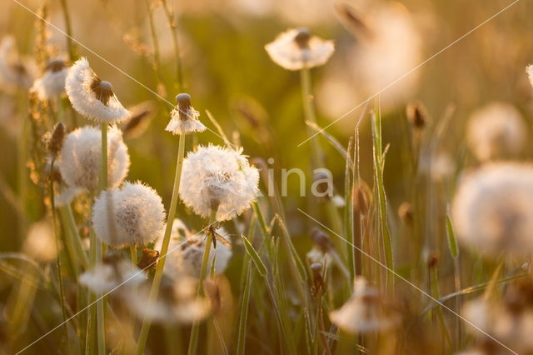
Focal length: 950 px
The span of the brown seed capsule located at (360,198) from edge to edge is 1 cm.
Out of the brown seed capsule located at (360,198) and the white seed head cluster located at (170,302), closest to the camera is the white seed head cluster.
The estimated width of the white fluffy seed head located at (218,182) is 4 cm.
Edge to edge, the white pappus hairs located at (128,215) spans 4 cm.
The camera sees the white pappus hairs located at (128,215) at a depth of 52 cm.
The distance from the green stem located at (310,115) to the white seed head cluster located at (170,302) is 26 cm.
End to end, the white seed head cluster located at (170,302) spans about 4 cm.
